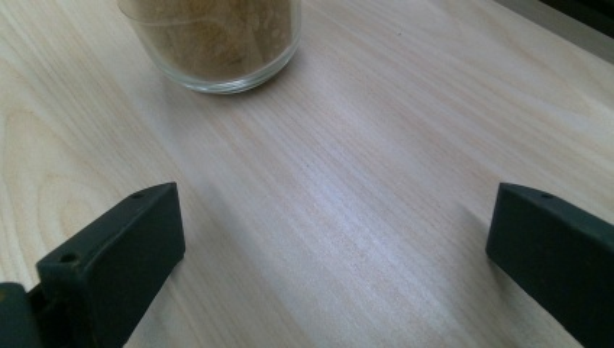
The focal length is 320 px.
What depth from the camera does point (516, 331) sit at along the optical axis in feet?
0.372

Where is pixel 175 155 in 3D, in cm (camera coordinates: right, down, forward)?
(-6.5, -0.9, 15.7)

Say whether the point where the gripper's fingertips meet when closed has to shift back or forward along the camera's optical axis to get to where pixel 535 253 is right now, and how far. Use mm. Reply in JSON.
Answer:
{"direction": "back", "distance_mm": 32}

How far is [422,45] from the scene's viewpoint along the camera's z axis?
0.619 feet

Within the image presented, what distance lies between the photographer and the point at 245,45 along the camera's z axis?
15.0 cm

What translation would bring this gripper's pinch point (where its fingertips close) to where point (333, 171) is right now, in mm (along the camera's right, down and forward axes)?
(4, -7, 38)

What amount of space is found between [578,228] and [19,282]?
19.5 cm

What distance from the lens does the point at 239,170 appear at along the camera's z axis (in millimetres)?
152

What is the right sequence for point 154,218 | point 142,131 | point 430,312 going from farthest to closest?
point 142,131
point 430,312
point 154,218

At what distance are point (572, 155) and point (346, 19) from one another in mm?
146

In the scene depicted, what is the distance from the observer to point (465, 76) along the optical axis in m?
0.177

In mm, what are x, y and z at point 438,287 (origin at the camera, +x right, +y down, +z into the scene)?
(52, 45, 125)

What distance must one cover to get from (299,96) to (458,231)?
104mm

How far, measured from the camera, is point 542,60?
0.181m

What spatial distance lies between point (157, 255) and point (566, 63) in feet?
0.750

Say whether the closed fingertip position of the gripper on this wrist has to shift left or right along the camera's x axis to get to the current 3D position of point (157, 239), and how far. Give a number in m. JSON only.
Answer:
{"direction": "left", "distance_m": 0.049}

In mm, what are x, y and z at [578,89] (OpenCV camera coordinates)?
(148, -46, 170)

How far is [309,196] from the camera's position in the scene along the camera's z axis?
14.5cm

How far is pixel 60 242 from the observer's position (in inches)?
5.45

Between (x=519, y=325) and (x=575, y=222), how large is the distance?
0.056 metres

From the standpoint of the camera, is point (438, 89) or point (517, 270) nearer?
point (517, 270)

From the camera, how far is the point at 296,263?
0.131 m

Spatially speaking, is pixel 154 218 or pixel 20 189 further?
pixel 20 189

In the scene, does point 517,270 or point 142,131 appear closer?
point 517,270

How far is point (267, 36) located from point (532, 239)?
0.441 feet

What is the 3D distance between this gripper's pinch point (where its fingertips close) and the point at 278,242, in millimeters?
38

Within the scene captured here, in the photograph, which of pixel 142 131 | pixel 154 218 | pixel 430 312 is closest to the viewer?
pixel 154 218
